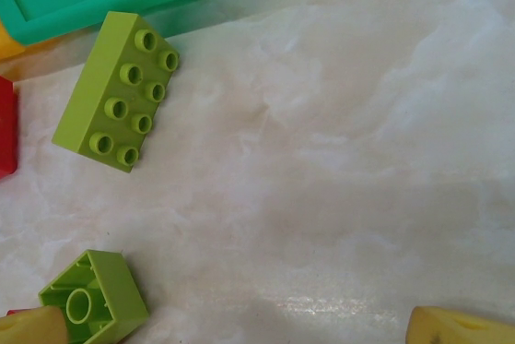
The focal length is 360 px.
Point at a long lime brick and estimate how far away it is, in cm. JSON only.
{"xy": [117, 90], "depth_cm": 15.4}
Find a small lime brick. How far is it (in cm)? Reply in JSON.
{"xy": [92, 300], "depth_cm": 13.7}
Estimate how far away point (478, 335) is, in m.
0.074
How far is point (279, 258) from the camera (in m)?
0.132
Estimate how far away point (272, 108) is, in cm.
14.8
